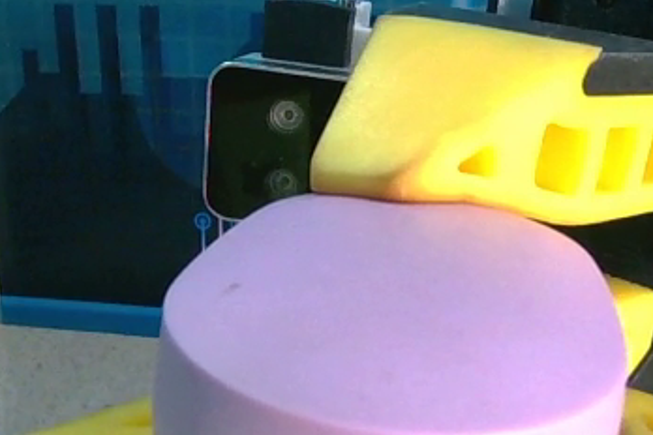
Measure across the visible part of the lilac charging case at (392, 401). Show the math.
Physical span ~ 3.6 cm
Opposite edges: (154, 401), (622, 401)
Apparent span = 622 - 154 = 468 px
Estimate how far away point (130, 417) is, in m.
0.079
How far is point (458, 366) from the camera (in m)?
0.054
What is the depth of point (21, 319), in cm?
75.9
